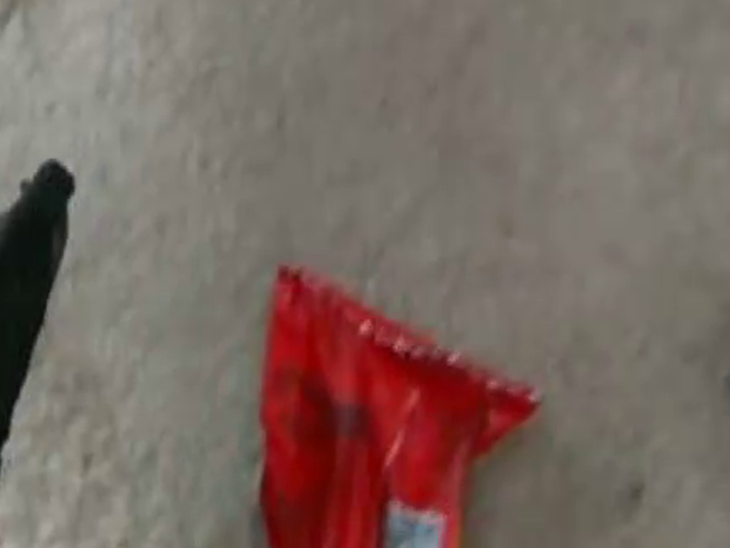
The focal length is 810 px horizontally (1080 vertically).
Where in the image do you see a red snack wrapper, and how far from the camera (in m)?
[368, 528], 0.138 m

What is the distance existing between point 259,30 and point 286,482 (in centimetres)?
7.2

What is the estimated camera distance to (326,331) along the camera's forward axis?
147mm

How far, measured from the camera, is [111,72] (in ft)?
0.556

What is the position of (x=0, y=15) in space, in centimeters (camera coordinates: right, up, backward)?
(-7.8, 4.2, -17.3)

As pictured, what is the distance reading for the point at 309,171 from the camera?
0.164m

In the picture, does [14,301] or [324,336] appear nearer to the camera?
[14,301]

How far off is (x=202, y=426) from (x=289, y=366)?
2.1cm

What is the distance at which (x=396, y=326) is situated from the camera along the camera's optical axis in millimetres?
147

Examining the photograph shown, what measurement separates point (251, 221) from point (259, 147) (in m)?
0.012

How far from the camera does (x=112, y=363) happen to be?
0.516 feet

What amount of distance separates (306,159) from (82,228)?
0.151 feet

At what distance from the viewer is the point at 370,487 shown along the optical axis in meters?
0.140

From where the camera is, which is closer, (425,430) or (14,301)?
(14,301)

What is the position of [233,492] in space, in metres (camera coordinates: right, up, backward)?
(-0.024, -0.030, -0.152)

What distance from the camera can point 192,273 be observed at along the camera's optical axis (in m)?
0.160

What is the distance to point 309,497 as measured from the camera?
0.140 meters
